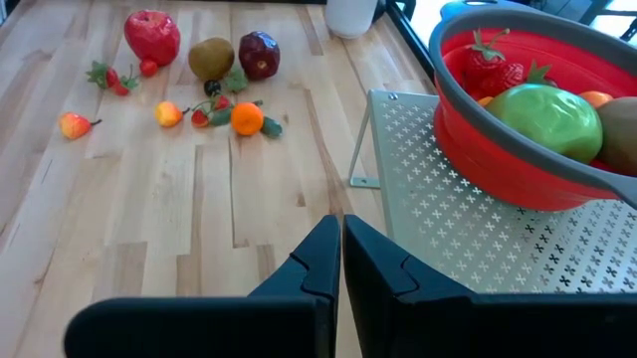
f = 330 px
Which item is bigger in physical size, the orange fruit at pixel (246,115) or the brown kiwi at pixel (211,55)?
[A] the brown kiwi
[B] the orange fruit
A
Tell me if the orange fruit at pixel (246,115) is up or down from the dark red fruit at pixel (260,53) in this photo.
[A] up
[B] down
B
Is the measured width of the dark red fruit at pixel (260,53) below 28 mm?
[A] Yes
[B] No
B
